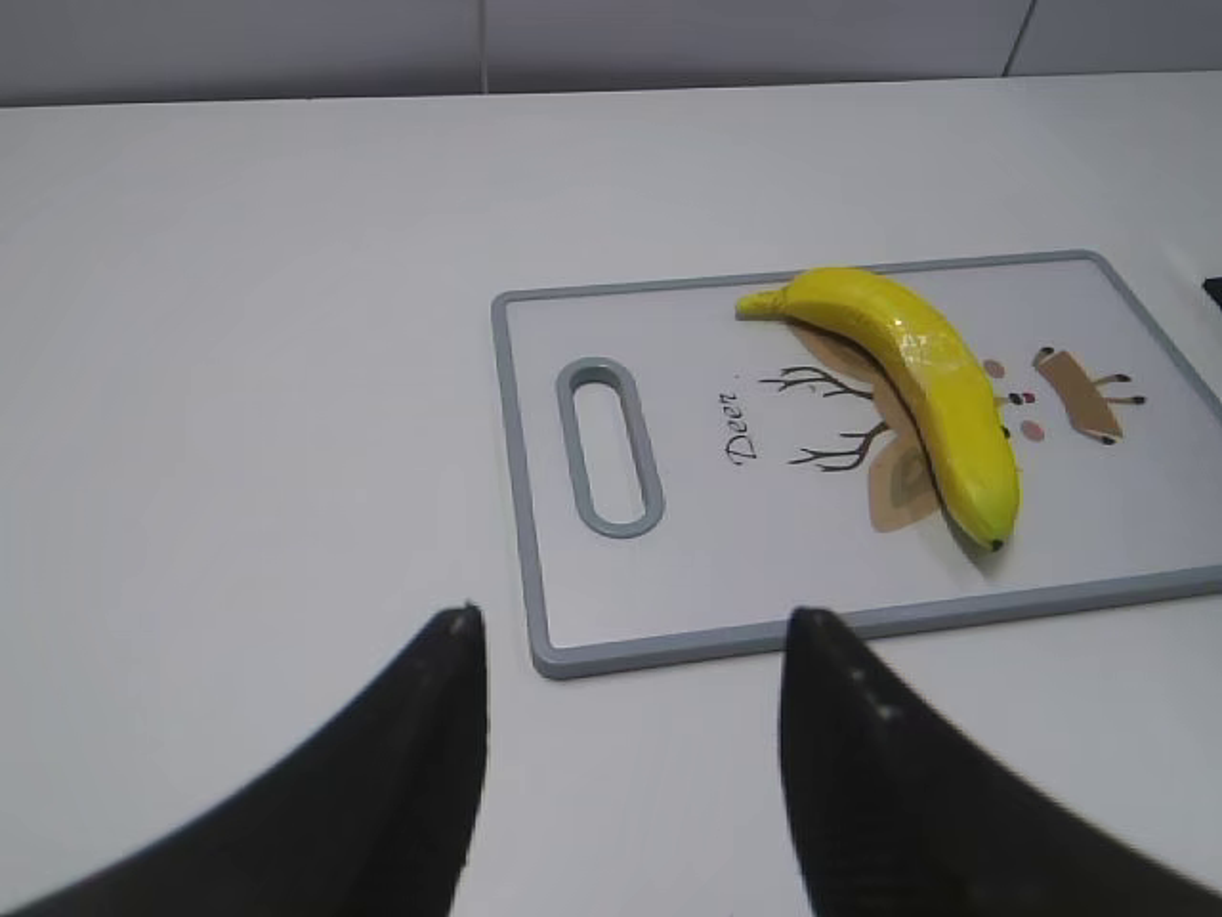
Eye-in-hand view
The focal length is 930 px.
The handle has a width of 3.9 cm.
